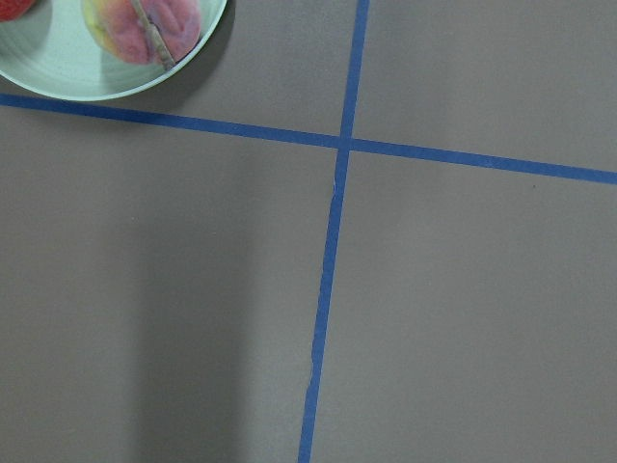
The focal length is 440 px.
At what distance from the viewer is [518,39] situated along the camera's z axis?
38.6 centimetres

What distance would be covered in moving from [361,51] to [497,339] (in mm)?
275

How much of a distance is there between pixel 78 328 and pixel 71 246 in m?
0.070

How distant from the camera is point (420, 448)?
1.259ft

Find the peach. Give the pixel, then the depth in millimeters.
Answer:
(146, 25), 315 millimeters

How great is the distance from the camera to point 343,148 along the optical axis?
0.381 metres

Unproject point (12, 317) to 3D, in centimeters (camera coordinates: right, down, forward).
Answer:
(-25.0, 7.4, 37.3)

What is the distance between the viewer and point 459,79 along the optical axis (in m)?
0.384

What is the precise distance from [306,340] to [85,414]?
197 millimetres

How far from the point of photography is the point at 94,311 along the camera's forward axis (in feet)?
1.232

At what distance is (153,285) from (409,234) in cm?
22.2

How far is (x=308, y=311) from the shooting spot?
1.251ft

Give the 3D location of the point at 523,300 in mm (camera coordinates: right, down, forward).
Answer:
(186, 61, 386)

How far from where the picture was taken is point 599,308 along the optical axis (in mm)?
388

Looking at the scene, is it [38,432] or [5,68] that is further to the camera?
[38,432]

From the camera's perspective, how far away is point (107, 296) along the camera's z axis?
1.234 ft

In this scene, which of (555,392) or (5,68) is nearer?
(5,68)
